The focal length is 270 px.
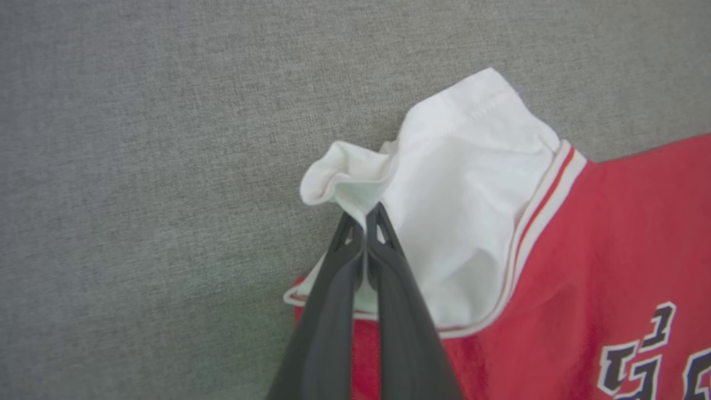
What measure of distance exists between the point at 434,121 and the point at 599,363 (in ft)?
0.46

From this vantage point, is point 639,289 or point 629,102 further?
point 629,102

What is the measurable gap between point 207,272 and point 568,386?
0.575ft

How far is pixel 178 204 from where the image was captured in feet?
0.38

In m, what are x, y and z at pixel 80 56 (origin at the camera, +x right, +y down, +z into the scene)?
(-0.127, -0.061, 0.117)

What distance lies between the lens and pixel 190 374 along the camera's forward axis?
0.357ft

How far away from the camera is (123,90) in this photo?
4.60 inches

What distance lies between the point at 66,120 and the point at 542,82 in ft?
0.76

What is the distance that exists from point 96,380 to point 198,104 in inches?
4.91

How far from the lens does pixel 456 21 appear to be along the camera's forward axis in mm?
141

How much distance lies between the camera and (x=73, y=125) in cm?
11.3

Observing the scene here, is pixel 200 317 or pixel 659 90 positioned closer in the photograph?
pixel 200 317

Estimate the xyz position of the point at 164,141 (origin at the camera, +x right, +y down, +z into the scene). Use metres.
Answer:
(-0.084, -0.021, 0.116)

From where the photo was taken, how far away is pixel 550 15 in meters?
0.15

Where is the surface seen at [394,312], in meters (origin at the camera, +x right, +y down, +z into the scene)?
(0.009, 0.029, 0.064)

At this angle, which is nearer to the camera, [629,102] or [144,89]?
[144,89]

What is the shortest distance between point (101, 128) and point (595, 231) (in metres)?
0.24

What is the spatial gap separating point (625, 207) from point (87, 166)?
0.26m

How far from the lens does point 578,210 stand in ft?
0.43

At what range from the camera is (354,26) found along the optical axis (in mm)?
133

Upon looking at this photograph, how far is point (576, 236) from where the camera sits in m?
0.13
